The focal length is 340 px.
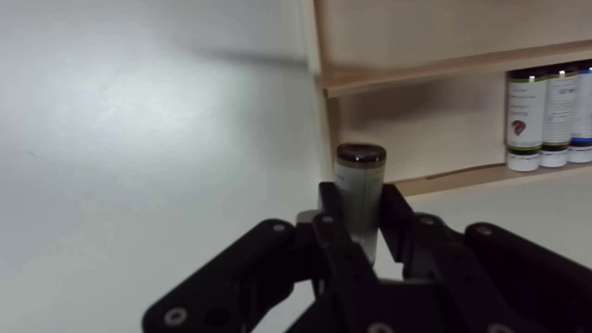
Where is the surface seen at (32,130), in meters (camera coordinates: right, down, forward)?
(-0.184, -0.026, 0.235)

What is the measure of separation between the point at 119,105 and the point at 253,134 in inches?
3.74

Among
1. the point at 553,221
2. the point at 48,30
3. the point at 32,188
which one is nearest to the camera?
the point at 48,30

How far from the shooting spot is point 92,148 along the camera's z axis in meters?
0.245

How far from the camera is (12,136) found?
235 mm

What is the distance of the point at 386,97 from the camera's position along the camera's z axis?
0.841 feet

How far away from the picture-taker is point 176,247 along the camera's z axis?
0.924 ft

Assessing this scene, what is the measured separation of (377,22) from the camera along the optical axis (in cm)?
23.9

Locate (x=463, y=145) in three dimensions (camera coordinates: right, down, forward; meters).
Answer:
(0.135, -0.018, 0.277)

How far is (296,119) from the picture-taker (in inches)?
10.10

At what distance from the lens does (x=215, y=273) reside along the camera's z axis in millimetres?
96

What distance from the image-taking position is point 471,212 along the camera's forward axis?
308 mm

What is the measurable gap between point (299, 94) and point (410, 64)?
86 mm

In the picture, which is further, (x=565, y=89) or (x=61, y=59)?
(x=565, y=89)

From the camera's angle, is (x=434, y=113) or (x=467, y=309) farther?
(x=434, y=113)

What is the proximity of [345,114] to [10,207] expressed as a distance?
259 mm

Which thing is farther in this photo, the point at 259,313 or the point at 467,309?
the point at 259,313

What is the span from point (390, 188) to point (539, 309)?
7.3cm

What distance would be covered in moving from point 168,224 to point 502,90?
0.284m

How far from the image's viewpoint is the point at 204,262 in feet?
0.953

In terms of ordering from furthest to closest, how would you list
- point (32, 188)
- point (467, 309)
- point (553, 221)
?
point (553, 221) > point (32, 188) > point (467, 309)

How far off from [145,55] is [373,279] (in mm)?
212

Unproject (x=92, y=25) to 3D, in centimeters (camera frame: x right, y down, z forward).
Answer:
(-13.2, -9.1, 21.8)
